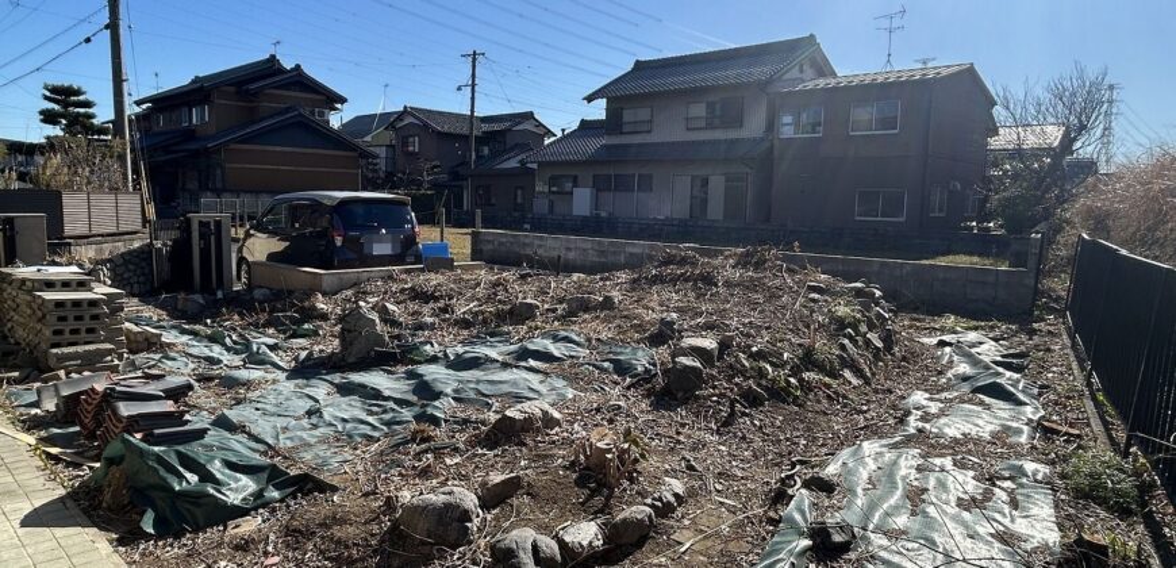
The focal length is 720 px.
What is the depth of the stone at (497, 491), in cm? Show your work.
Edge pixels: (477, 497), (523, 479)
Actual size: about 23.4 cm
Size in pixels = sqrt((523 - 477)^2 + (497 - 479)^2) = 49 px
Depth = focal length * actual size / size in pixels = 720 * 23.4 / 49 = 343.8 cm
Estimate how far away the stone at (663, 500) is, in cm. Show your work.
Edge pixels: (681, 481), (654, 514)
Actual size: about 20.8 cm
Size in pixels = sqrt((681 - 654)^2 + (514 - 481)^2) = 43 px
Depth = focal length * actual size / size in pixels = 720 * 20.8 / 43 = 348.3 cm
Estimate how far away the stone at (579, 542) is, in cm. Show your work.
Edge pixels: (559, 548), (603, 530)
Actual size: about 20.2 cm
Size in pixels = sqrt((603 - 559)^2 + (548 - 530)^2) = 48 px
Depth = focal length * actual size / size in pixels = 720 * 20.2 / 48 = 303.0 cm
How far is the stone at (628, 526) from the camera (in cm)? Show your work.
Edge pixels: (606, 538), (655, 514)
Actual size: about 24.4 cm
Size in pixels = sqrt((655 - 606)^2 + (538 - 514)^2) = 55 px
Depth = focal length * actual size / size in pixels = 720 * 24.4 / 55 = 319.4 cm
